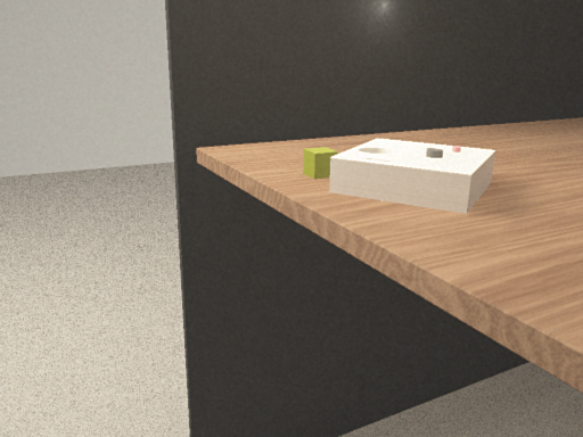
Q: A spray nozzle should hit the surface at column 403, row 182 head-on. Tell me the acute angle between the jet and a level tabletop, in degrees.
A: About 0 deg
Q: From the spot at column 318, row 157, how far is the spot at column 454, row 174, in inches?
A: About 8.5 in
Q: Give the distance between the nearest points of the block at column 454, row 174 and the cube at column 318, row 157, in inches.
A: About 1.1 in
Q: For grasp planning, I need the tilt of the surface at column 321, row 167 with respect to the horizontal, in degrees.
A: About 90 deg
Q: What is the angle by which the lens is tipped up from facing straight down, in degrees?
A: About 72 deg
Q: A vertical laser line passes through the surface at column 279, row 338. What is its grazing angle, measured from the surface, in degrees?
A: About 0 deg
